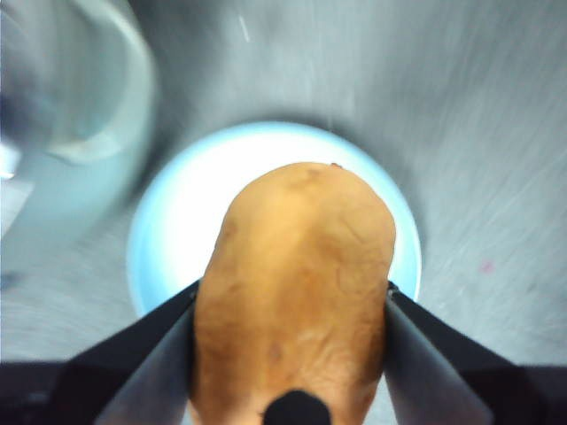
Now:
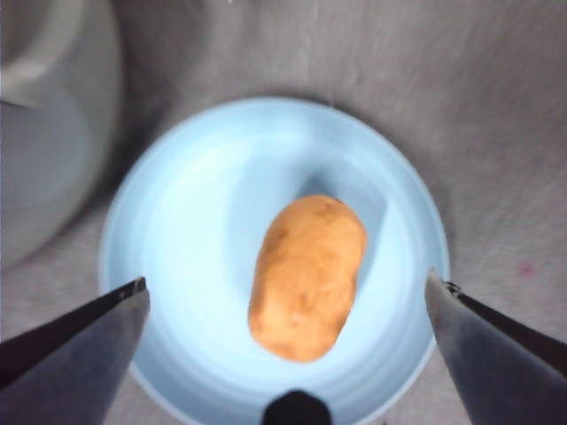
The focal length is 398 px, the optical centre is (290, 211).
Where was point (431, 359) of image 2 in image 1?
hidden
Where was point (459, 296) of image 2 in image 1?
on the gripper
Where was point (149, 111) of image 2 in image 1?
[171, 125]
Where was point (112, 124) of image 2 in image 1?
[144, 147]
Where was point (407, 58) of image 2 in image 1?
[398, 84]
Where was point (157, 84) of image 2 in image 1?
[177, 102]
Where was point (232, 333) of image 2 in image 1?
hidden
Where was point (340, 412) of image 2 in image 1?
hidden
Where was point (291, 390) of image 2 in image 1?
hidden
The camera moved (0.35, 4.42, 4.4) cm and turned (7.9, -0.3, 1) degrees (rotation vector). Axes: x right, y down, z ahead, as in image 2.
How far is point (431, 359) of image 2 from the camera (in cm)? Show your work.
In image 1: hidden, so can't triangulate
Depth ≈ 25.5 cm
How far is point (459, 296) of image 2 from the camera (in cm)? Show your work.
In image 1: it moves with the camera, so can't triangulate
Depth ≈ 11.9 cm
